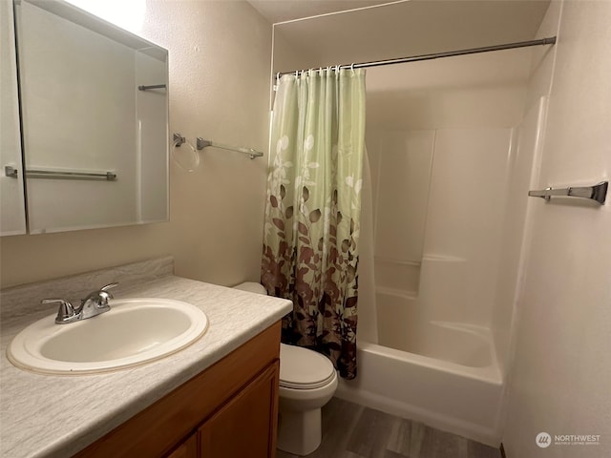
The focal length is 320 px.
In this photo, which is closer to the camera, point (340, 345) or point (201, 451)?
point (201, 451)

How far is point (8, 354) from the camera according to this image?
730 millimetres

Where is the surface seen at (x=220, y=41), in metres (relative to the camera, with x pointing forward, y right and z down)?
(1.59, -0.43, -0.95)

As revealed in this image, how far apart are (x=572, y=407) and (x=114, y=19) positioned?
1862mm

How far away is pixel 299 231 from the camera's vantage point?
6.26ft

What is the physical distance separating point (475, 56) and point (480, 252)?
1.42 meters

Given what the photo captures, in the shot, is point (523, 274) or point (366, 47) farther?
point (366, 47)

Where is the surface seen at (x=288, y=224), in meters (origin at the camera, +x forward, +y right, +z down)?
(2.02, -0.11, -0.03)

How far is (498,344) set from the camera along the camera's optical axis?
192 cm

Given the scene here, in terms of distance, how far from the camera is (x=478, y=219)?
235 centimetres

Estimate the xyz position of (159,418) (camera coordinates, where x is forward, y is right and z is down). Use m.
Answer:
(0.70, -0.32, 0.42)

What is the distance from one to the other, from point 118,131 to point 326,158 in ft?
3.43

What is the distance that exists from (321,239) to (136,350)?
112cm

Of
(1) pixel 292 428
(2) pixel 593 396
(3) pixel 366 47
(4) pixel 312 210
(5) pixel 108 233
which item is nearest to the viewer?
(2) pixel 593 396

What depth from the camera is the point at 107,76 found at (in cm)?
110

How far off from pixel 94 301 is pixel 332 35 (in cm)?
206

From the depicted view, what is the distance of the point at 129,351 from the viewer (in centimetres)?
101

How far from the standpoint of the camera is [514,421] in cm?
146

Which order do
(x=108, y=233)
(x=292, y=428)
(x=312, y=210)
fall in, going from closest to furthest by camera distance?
1. (x=108, y=233)
2. (x=292, y=428)
3. (x=312, y=210)

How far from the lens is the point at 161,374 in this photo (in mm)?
692

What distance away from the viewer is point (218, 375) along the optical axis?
860mm

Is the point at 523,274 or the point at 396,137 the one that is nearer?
the point at 523,274

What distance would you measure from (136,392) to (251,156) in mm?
1476
